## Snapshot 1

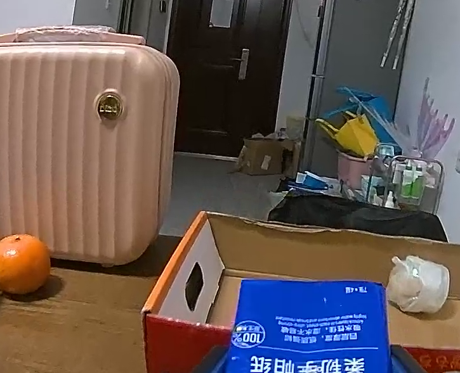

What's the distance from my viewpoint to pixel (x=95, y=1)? around 2.9 metres
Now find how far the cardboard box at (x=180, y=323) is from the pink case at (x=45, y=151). around 0.3 metres
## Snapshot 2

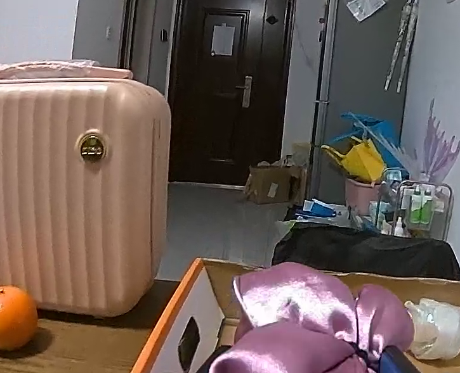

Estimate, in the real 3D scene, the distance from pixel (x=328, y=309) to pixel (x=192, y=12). around 4.9 metres
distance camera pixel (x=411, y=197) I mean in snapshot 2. around 1.9 metres
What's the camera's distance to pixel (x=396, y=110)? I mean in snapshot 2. around 2.9 metres
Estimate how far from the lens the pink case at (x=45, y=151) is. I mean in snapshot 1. around 0.5 metres
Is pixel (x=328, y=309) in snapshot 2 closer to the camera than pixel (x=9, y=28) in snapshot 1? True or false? true
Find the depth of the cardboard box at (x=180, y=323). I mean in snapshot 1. around 0.3 metres
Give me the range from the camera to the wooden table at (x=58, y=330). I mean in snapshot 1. around 0.4 metres
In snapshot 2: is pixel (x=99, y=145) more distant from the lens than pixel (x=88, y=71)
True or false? false
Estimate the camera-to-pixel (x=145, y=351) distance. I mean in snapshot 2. around 0.3 metres
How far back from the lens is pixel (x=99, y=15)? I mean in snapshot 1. around 3.0 metres
